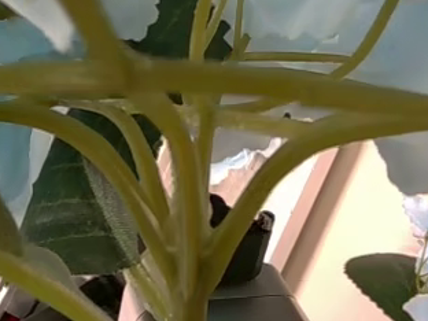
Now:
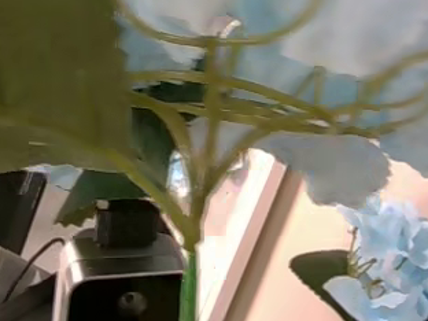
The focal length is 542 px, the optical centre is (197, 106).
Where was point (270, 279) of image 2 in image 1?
[314, 278]
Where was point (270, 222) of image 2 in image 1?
[313, 217]
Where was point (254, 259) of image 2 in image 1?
[293, 256]
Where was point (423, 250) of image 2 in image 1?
out of view
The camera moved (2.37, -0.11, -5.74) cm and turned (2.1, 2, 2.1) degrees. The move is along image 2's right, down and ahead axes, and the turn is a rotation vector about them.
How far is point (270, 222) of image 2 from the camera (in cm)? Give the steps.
In image 1: (313, 217)
Lens distortion: small
Corrected for the turn = (313, 217) rotated by (-2.1, -2, -2.1) degrees = (299, 233)
Shift in x = 299 - 270 = 29 px
Pixels from centre = 299 - 197 = 102 px
Depth = (focal length * move right - pixels from centre * move ahead) / shift = (542 * 2.37 - 102 * (-5.74)) / 29 = (1284.54 - (-585.48)) / 29 = 1870.02 / 29 = 64.5 cm
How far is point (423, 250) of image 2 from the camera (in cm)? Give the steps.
In image 1: out of view, so can't triangulate
Depth ≈ 36.1 cm
